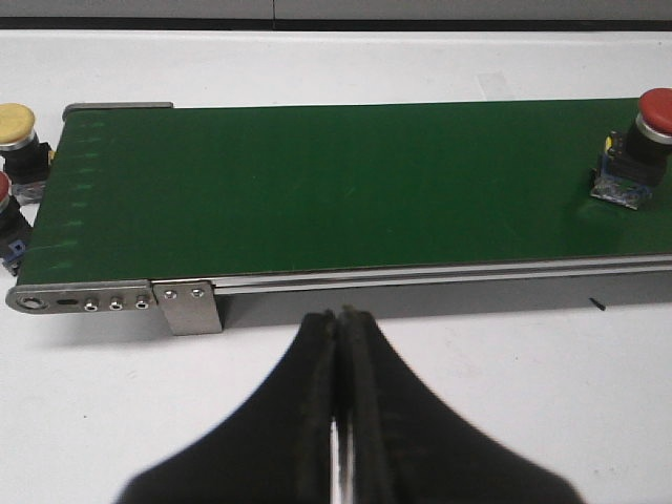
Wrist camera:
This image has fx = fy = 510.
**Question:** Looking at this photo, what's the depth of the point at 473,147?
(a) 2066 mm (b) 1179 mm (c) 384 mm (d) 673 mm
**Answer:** c

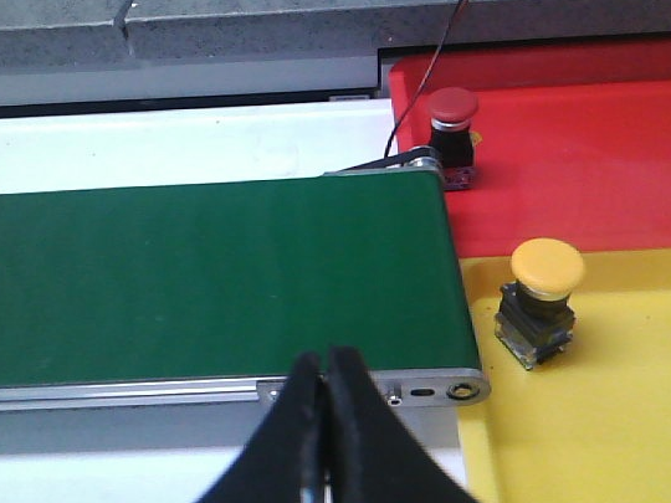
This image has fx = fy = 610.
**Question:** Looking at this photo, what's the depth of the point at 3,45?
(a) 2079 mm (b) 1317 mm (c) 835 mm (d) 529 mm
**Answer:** d

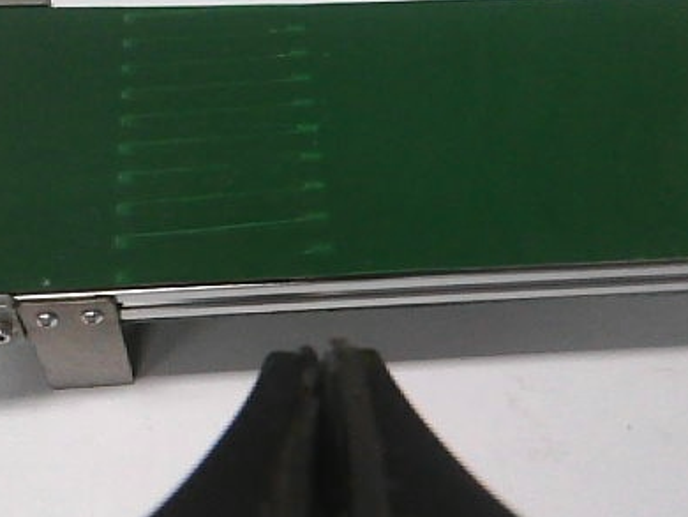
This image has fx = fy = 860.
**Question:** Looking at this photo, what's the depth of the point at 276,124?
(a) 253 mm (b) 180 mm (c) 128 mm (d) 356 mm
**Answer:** d

